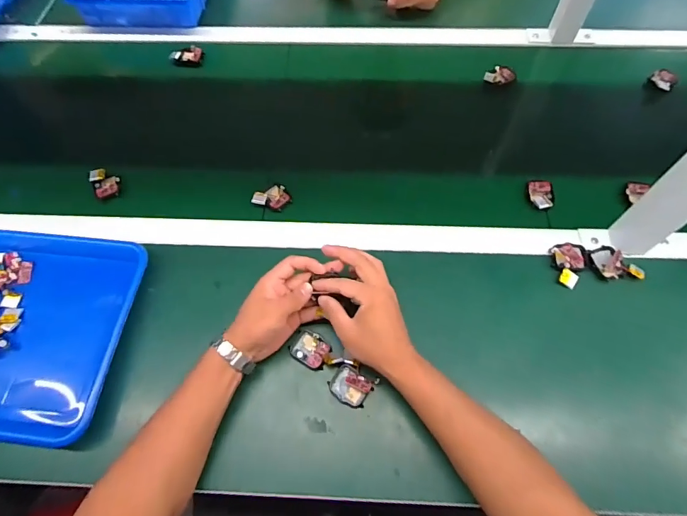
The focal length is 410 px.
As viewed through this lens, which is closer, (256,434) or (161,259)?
(256,434)

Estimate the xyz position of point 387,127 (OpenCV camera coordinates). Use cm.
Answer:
(9.2, -27.5, 87.0)

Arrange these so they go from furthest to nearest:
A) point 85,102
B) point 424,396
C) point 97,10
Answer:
point 85,102 > point 97,10 > point 424,396

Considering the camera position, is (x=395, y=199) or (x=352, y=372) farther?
(x=395, y=199)

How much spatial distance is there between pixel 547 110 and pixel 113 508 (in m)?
0.93

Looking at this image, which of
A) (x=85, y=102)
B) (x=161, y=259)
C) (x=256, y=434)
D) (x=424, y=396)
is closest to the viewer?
(x=424, y=396)

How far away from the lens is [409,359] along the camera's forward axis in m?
0.43

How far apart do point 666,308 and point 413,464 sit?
1.177 ft

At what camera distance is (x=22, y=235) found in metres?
0.57

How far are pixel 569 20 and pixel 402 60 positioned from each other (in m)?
0.29

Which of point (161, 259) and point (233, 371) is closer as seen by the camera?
point (233, 371)

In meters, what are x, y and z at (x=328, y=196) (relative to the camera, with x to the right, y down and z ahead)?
(-0.022, -0.091, 0.616)

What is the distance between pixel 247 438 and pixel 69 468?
0.22 meters

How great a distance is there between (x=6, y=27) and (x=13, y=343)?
63.0 cm

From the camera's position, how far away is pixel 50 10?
0.85 metres

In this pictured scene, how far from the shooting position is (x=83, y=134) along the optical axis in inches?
48.72

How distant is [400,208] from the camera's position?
0.63 meters

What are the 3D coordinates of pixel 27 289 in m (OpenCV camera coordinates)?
(-0.414, 0.041, 0.544)

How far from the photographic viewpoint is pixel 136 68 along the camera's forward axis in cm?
113.1

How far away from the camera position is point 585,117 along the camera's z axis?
31.16 inches

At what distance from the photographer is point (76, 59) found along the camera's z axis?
1.04m

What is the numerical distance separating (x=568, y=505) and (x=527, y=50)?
775 millimetres

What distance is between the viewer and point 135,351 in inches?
20.42
